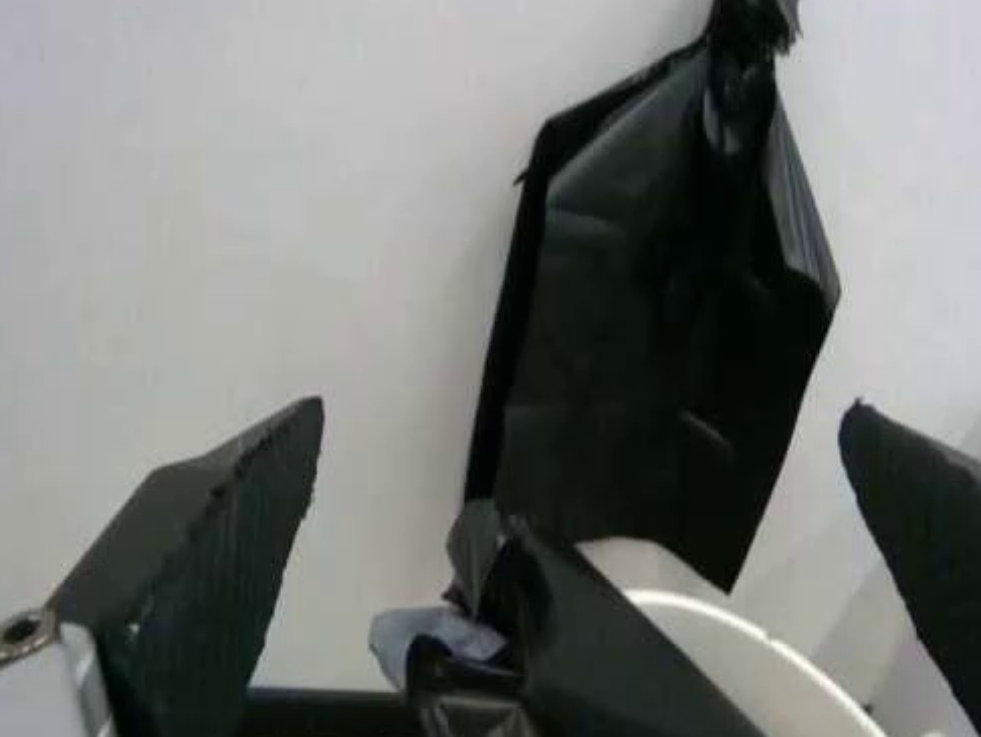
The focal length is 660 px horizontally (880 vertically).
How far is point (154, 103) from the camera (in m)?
0.44
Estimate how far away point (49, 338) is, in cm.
46.5
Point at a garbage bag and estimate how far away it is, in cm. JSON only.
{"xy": [671, 285], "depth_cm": 56.4}
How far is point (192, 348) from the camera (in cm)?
49.6
